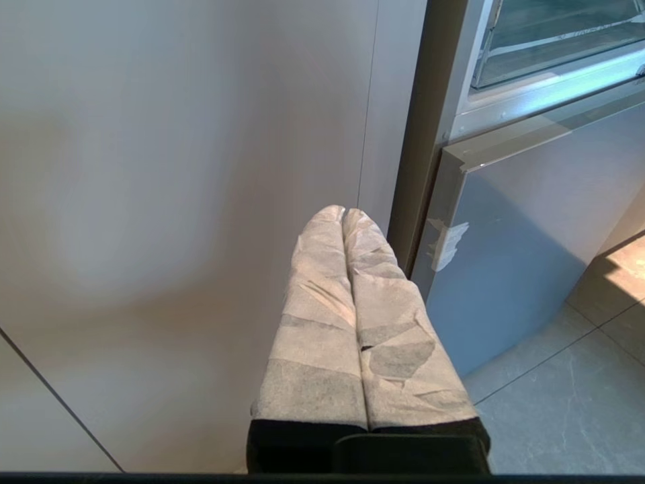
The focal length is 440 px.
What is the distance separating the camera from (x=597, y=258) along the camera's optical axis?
158.6 cm

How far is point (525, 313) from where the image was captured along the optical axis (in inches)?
44.75

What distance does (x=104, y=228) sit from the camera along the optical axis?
0.444 m

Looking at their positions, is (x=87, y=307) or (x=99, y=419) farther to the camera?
(x=99, y=419)

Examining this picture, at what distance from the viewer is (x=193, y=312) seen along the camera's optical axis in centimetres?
60.2

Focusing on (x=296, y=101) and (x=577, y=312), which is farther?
(x=577, y=312)

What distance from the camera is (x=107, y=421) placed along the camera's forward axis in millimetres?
660

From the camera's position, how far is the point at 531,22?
671 mm

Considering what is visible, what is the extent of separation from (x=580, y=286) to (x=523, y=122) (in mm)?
1054

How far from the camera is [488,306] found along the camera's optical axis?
3.119ft

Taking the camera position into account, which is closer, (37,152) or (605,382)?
(37,152)

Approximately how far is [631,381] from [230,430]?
1120 millimetres

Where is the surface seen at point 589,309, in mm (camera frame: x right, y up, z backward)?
(848, -215, -1425)

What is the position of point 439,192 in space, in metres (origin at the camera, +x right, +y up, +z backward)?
(0.168, 0.073, -0.648)

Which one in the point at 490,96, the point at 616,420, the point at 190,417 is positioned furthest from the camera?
the point at 616,420

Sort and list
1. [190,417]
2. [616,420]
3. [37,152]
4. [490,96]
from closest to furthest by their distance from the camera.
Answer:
[37,152] → [490,96] → [190,417] → [616,420]

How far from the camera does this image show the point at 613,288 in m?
1.490

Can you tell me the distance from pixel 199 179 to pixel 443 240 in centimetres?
37.7

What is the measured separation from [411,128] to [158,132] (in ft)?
1.186

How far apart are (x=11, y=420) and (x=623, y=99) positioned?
102.5 cm

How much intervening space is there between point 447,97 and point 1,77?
47.8cm

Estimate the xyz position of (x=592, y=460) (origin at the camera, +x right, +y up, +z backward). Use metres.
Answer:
(0.670, -0.544, -1.106)

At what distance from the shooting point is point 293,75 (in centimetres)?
44.9
